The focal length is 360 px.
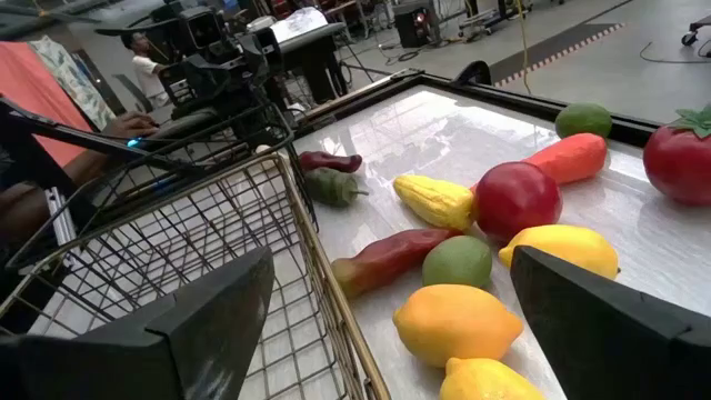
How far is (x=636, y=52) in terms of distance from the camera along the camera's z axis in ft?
8.816

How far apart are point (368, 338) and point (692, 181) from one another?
0.882ft

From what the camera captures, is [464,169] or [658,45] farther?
[658,45]

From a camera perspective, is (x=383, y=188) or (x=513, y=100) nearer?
(x=383, y=188)

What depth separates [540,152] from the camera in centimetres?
36.0

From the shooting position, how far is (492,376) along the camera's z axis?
0.608ft

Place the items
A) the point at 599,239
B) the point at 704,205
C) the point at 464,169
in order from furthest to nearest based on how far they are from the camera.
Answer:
1. the point at 464,169
2. the point at 704,205
3. the point at 599,239

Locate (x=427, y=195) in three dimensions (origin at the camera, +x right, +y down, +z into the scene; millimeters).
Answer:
(72, -7, 353)

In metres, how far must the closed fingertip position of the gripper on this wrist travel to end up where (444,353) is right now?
0.139

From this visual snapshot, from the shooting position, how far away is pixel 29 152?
662 mm

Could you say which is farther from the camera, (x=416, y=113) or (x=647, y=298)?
(x=416, y=113)

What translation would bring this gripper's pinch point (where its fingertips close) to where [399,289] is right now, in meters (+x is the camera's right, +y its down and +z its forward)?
(0.029, 0.058, 0.204)

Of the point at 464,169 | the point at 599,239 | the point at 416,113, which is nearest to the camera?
the point at 599,239

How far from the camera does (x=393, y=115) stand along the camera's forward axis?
2.135ft

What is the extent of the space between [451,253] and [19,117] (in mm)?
785

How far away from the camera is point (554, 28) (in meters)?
3.696

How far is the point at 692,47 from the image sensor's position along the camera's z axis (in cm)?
249.0

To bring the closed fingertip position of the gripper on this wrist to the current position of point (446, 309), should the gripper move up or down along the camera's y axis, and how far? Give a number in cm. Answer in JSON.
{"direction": "down", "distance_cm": 4.9}

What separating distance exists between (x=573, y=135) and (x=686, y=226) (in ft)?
0.411

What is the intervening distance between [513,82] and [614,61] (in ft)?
2.390

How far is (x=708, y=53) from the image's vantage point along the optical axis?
234.3 centimetres

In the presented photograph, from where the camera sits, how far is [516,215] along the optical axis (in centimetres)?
28.8

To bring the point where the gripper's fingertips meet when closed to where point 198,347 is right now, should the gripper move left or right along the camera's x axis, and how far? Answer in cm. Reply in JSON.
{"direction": "left", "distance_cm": 4.0}

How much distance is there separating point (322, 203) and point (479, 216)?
0.698 ft

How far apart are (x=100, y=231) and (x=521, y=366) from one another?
0.359 metres

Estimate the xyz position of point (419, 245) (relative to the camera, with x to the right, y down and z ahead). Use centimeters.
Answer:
(5.8, 3.8, 31.8)

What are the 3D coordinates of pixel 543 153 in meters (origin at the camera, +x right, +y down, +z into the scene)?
(0.190, -0.048, 0.356)
